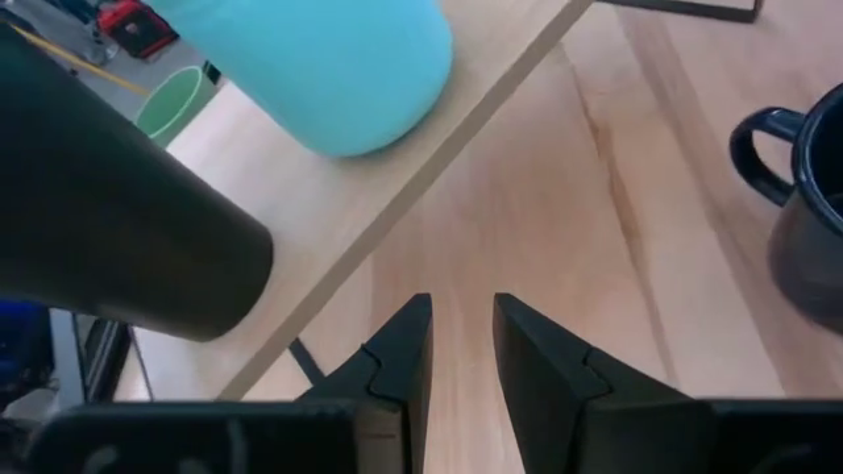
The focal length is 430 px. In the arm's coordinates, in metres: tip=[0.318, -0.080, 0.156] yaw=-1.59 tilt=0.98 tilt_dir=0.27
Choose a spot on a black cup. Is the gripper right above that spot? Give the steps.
Black cup: at (133, 249)
Going straight down, the gripper lands at: (563, 421)
Error right in the picture ≈ -0.102 m
Error up in the picture ≈ 0.029 m
Picture right, in the arm's axes = (cos(yaw), sin(yaw)) = (cos(-1.59), sin(-1.59)) = (-0.019, -1.000)
Picture up, in the arm's axes = (-sin(yaw), cos(yaw)) = (1.000, -0.019)
Move = error right · picture right + error up · picture up = -0.102 · (-0.019, -1.000) + 0.029 · (1.000, -0.019) = (0.031, 0.101) m
Target = tip + move = (0.318, -0.080) + (0.031, 0.101) = (0.349, 0.021) m
Distance to move = √(0.031² + 0.101²) = 0.106 m
Lined up (within 0.02 m)? 0.106 ≥ 0.02, so no
